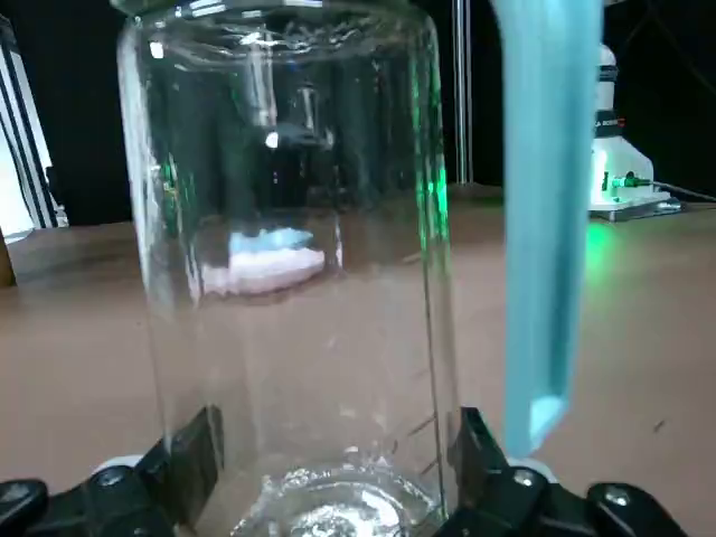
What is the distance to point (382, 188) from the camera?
104mm

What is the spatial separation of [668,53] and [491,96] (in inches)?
22.68

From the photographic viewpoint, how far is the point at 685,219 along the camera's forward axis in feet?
1.908

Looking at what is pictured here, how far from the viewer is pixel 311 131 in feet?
0.315

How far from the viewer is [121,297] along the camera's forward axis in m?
0.449

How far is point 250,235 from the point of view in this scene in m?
0.101

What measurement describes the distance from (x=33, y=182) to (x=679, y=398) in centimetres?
129.2

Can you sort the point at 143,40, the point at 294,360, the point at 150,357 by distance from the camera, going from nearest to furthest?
the point at 143,40 → the point at 294,360 → the point at 150,357

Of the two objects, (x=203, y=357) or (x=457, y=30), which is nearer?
(x=203, y=357)

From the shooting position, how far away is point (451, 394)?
0.646ft

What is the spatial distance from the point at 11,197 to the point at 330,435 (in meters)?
1.250

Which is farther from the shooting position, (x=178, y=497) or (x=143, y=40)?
(x=178, y=497)

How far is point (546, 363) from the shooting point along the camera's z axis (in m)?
0.102

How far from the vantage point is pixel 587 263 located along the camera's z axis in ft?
1.404

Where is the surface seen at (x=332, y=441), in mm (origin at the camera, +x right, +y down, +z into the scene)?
(-7, 46, 119)

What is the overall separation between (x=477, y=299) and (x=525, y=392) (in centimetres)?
26.1

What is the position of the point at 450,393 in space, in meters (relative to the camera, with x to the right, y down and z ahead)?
(0.040, 0.053, 0.193)

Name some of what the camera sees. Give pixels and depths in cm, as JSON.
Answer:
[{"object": "lid", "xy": [546, 212], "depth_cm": 9.2}]
